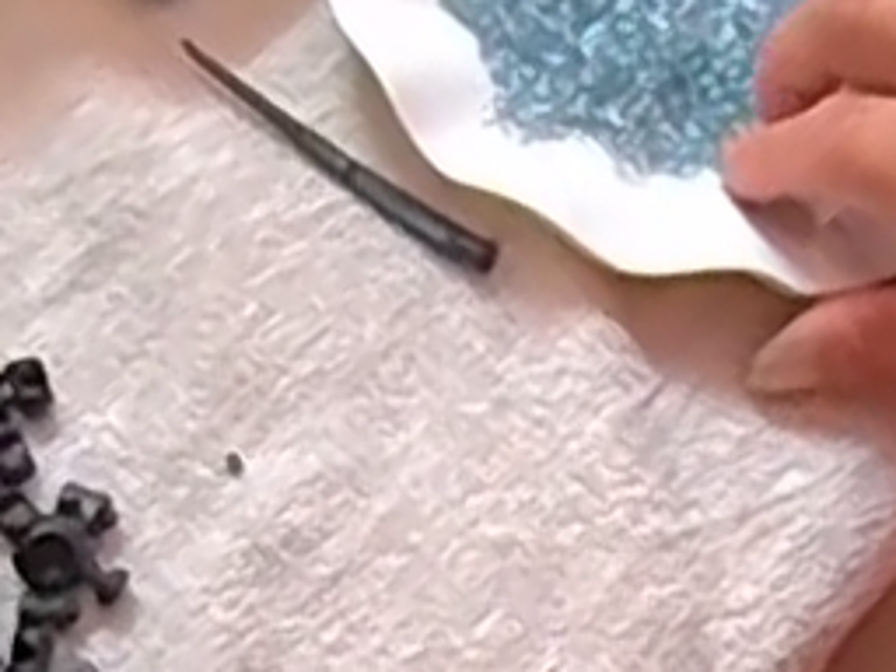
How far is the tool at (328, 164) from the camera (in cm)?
46.3
